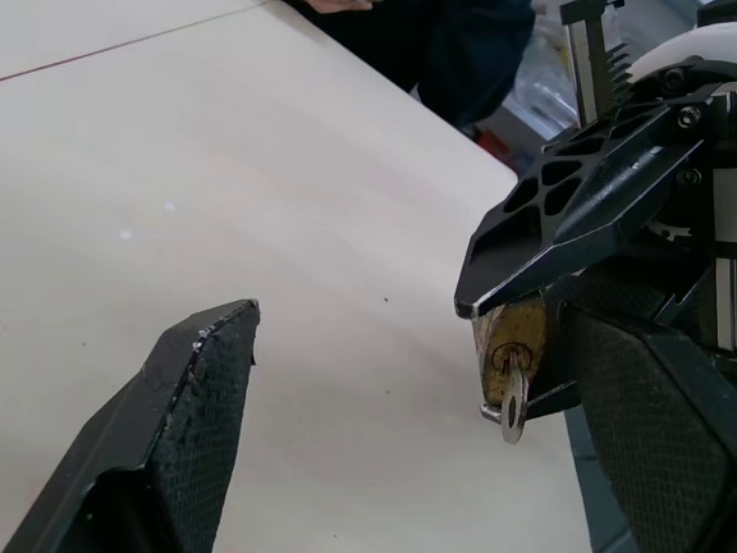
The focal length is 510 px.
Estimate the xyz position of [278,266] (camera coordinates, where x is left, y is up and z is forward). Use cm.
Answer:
(4.6, 0.5, 25.9)

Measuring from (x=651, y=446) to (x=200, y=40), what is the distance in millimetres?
409

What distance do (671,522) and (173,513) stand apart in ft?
0.210

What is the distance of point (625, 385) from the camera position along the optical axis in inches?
3.02

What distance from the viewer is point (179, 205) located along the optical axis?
24.6 cm

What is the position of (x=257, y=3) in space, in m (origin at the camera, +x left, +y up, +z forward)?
(0.114, 0.283, 0.519)

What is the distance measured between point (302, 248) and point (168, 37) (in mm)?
202

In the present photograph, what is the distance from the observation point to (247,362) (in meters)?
0.093

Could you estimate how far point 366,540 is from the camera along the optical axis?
0.182m

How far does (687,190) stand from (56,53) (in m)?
0.305

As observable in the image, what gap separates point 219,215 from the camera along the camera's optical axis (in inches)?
10.18

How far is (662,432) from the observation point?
6.8 centimetres

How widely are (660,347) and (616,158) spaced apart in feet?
0.145

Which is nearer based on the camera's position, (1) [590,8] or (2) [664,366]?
(2) [664,366]

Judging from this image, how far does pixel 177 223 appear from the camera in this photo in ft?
0.778

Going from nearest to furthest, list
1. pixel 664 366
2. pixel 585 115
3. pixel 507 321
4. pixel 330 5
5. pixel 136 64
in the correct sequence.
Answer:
pixel 664 366 → pixel 507 321 → pixel 585 115 → pixel 136 64 → pixel 330 5

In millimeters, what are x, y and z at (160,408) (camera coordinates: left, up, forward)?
(26, -17, 63)

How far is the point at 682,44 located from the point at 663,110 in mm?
43

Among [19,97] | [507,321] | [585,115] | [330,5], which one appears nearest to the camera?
[507,321]

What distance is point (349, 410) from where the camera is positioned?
0.221 m

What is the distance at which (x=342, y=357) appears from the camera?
0.790 ft

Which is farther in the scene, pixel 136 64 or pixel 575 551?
pixel 136 64

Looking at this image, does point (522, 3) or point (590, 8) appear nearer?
point (590, 8)
